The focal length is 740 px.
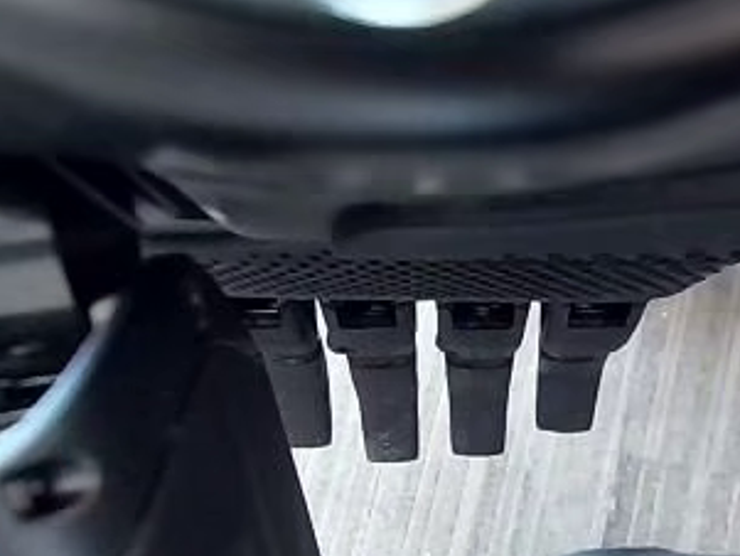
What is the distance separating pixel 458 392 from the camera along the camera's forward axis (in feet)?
0.538

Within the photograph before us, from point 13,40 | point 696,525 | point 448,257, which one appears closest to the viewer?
point 13,40

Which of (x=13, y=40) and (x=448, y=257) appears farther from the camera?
(x=448, y=257)

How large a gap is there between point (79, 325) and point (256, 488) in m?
0.023

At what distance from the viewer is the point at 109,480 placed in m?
0.059

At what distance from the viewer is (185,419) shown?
6.7cm

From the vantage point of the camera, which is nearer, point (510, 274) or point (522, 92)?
point (522, 92)

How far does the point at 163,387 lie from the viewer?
66 millimetres

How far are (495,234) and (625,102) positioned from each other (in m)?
0.022

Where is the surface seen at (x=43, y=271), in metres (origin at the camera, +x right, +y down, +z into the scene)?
(-0.026, 0.000, 0.063)

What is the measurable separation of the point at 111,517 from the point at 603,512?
0.534 m

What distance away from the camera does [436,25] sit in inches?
2.01

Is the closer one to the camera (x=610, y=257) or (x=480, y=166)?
(x=480, y=166)

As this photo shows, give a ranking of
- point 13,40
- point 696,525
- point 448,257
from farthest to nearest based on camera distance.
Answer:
1. point 696,525
2. point 448,257
3. point 13,40

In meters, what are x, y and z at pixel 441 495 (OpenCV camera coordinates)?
(0.055, 0.167, 0.550)

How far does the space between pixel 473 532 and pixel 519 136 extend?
52.9cm

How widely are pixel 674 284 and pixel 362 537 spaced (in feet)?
1.652

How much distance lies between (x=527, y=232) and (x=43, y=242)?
43 mm

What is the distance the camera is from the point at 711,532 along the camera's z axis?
1.697 ft

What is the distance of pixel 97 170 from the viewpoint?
0.065 meters

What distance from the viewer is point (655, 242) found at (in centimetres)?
7.5

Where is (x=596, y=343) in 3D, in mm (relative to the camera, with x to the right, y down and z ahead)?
(43, 12, 136)

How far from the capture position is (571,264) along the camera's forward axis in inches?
3.56
